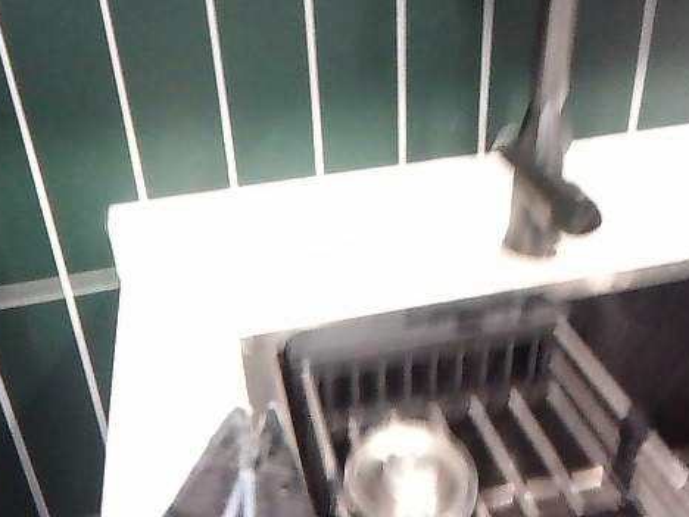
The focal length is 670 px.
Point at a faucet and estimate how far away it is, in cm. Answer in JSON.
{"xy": [551, 103], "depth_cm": 51.7}
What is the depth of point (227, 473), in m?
0.082
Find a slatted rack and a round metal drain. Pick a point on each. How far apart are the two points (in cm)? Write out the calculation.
Slatted rack: at (529, 414), depth ≈ 50.4 cm
Round metal drain: at (412, 475), depth ≈ 43.7 cm
Offset across the image ≈ 9.8 cm
Depth offset = 50.4 − 43.7 = 6.7 cm
Straight-line distance = √(offset across the image² + depth offset²) = √(9.8² + 6.7²) = 11.9 cm
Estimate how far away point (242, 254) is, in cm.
59.4
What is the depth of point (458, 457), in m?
0.452
